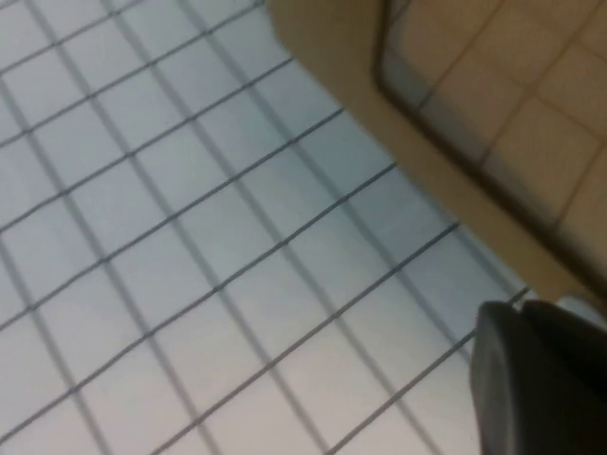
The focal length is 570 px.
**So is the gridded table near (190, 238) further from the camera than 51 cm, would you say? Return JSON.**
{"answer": false}

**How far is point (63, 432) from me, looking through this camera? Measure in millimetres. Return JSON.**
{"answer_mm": 276}

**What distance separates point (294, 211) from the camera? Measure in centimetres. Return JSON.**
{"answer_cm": 32.7}

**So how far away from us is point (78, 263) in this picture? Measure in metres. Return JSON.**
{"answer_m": 0.313}

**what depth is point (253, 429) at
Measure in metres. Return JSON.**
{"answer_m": 0.276}

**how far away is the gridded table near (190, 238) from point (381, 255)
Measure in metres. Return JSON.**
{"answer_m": 0.107}

